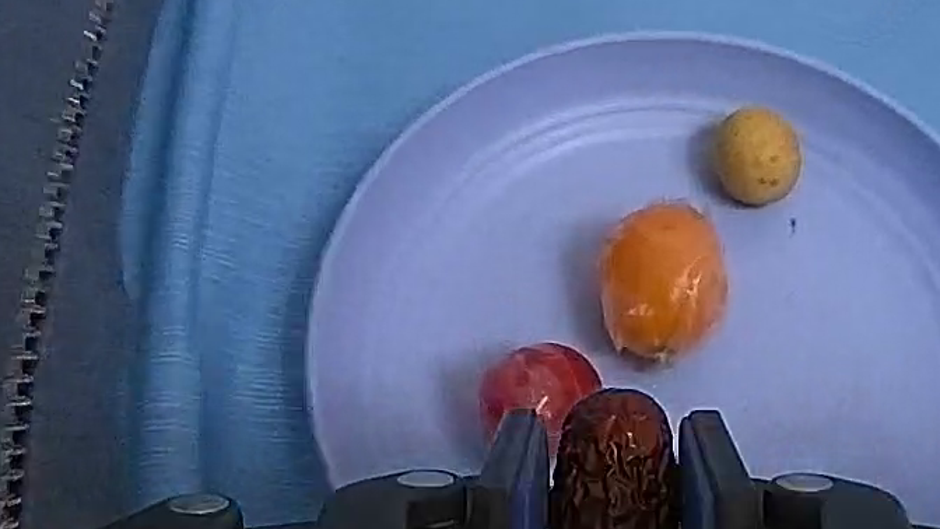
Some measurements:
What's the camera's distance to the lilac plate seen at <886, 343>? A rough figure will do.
I'd estimate 29 centimeters.
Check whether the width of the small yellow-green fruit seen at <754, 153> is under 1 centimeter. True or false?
False.
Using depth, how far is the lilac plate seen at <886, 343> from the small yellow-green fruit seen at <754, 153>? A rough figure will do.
Close to 7 centimeters.
